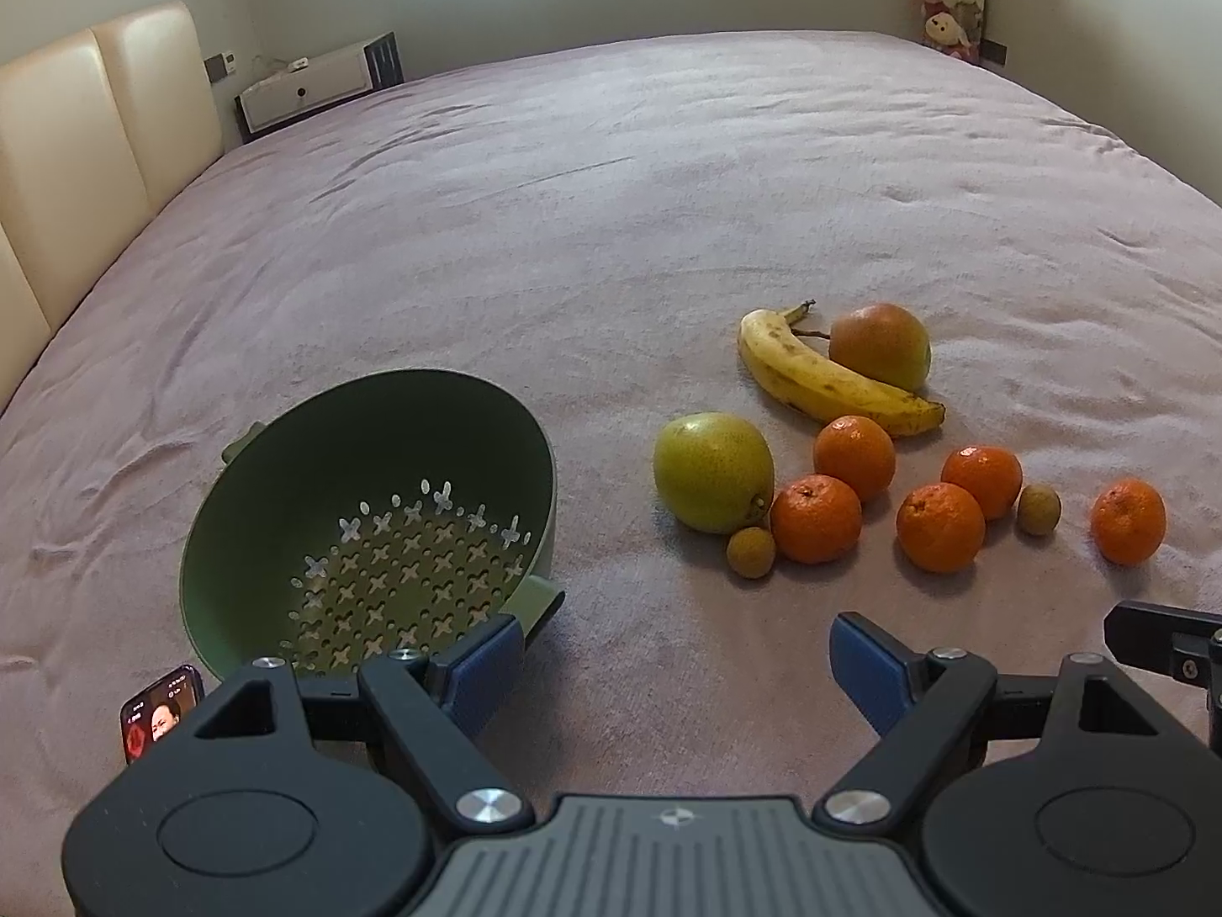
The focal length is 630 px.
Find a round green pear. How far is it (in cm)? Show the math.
Pixel: (715, 471)
Edges: (714, 412), (714, 534)
Apparent size = 534 - 412 = 122 px
True size ~ 6.2 cm
Distance from the camera = focal length * true size / apparent size = 630 * 6.2 / 122 = 32.0 cm
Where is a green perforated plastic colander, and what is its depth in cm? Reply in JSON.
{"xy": [368, 519], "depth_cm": 34.4}
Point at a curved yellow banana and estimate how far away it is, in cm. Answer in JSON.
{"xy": [828, 376], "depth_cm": 35.9}
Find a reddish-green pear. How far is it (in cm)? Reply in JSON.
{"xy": [883, 346], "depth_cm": 36.2}
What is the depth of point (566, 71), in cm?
111.0
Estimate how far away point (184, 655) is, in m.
0.285
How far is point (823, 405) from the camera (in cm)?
35.8
